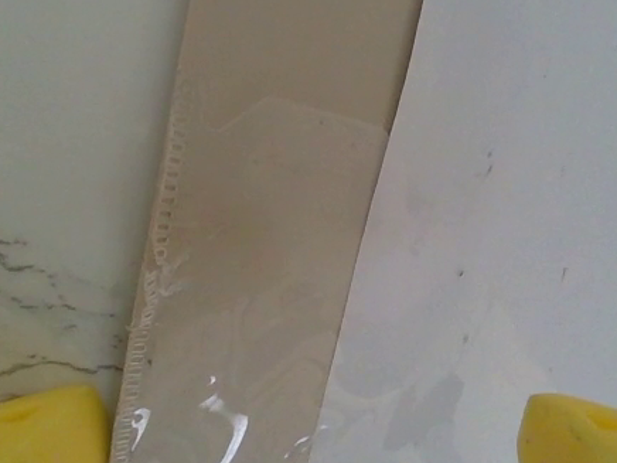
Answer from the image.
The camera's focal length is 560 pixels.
Operator: Compare the depth of the folder strip at (280,122) and the sheet at (592,122); which is closer to the camera?
Robot: The folder strip.
Operator: Judge whether the point at (280,266) lies more than 60 millimetres away from the camera. True or false?
Robot: True.
Operator: How far into the scene is the point at (166,41), counting from the camera?
Robot: ~80 millimetres.
Operator: Compute the norm of the vector from the sheet at (592,122) to the folder strip at (280,122).
Robot: ~85 millimetres.
Operator: What's the length of the vector from the point at (166,41) to the point at (341,14)?
Robot: ~30 millimetres.
